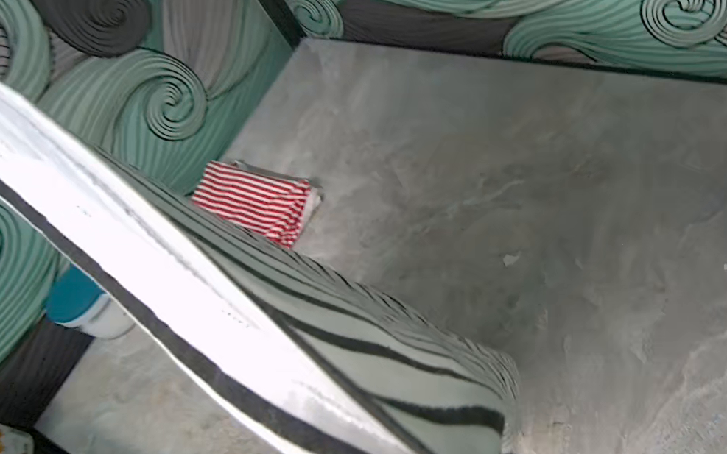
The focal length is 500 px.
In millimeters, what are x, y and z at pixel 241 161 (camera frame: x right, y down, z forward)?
(-192, -106, 909)

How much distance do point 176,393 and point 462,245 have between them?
413 millimetres

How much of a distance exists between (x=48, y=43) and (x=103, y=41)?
0.219ft

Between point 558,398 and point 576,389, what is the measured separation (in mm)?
21

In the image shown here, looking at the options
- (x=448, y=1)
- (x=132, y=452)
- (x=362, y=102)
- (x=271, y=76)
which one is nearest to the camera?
(x=132, y=452)

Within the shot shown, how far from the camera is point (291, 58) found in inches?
39.33

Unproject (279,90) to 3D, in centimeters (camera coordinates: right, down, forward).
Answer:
(-14.1, -23.8, 96.5)

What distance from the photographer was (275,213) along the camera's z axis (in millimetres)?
780

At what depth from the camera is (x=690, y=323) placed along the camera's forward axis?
0.47m

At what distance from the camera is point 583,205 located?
22.94 inches

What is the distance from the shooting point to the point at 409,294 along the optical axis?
63.9cm

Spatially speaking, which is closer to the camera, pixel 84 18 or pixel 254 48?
pixel 84 18

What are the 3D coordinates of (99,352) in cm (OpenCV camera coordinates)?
(-35.7, 16.3, 82.9)

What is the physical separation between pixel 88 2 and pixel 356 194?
0.45 metres

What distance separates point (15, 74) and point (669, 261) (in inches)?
33.23

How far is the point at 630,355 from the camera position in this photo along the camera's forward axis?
48.2cm

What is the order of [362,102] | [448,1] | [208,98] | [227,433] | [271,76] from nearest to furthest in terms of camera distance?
[227,433]
[448,1]
[362,102]
[208,98]
[271,76]

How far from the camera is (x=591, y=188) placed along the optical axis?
58.9 centimetres

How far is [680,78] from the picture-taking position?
0.62 meters

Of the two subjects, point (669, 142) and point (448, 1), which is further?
point (448, 1)

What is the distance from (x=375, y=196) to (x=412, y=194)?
0.06m

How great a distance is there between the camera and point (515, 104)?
27.85 inches

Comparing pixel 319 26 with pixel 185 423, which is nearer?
pixel 185 423
